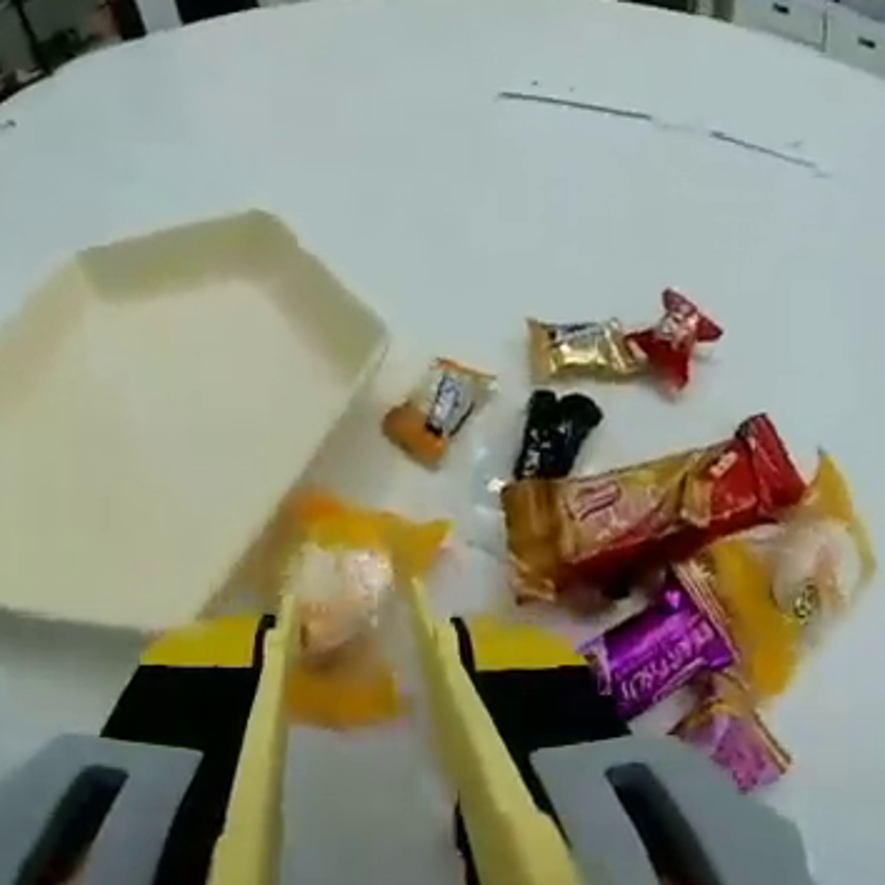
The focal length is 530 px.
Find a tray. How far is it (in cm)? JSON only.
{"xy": [136, 423], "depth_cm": 21.0}
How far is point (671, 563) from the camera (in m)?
0.128
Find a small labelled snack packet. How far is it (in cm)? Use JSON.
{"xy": [423, 423], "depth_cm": 18.4}
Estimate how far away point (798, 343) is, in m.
0.182
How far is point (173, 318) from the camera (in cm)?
25.0
